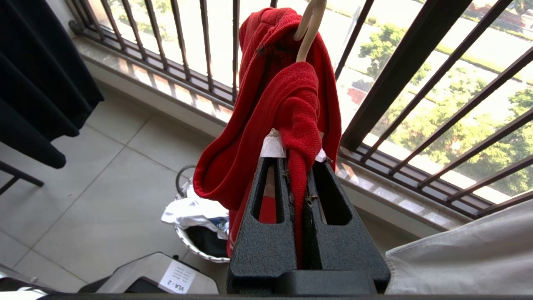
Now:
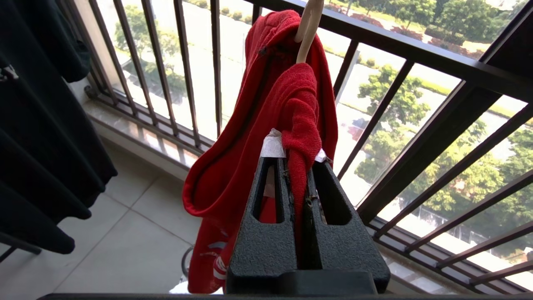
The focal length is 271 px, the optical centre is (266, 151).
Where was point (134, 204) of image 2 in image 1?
[129, 142]
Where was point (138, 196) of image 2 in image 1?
[133, 134]
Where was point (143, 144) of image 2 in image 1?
[134, 80]
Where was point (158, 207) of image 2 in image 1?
[153, 144]
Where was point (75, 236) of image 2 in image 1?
[74, 171]
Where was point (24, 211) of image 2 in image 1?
[17, 119]
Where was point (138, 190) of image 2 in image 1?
[132, 128]
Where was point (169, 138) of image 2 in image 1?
[159, 74]
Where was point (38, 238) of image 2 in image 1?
[35, 148]
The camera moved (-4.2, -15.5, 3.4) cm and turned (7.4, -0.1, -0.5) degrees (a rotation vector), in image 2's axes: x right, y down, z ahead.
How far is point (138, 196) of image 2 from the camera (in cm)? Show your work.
In image 1: (133, 134)
Lens distortion: small
With the camera's turn undone = (133, 134) rotated by (-7.4, 0.1, 0.5) degrees = (134, 168)
Disparity in y = 168 - 196 = -28 px
Pixels from centre = 168 - 151 = 17 px
Depth = (focal length * move down - pixels from centre * move ahead) / disparity = (271 * (-15.5) - 17 * 3.4) / (-28) = (-4200.5 - 57.8) / (-28) = -4258.3 / (-28) = 152.1 cm
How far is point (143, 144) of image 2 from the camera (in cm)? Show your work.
In image 1: (134, 80)
Lens distortion: small
With the camera's turn undone = (134, 80) rotated by (-7.4, 0.1, 0.5) degrees = (138, 115)
Disparity in y = 115 - 144 = -29 px
Pixels from centre = 115 - 151 = -36 px
Depth = (focal length * move down - pixels from centre * move ahead) / disparity = (271 * (-15.5) - (-36) * 3.4) / (-29) = (-4200.5 - (-122.4)) / (-29) = -4078.1 / (-29) = 140.6 cm
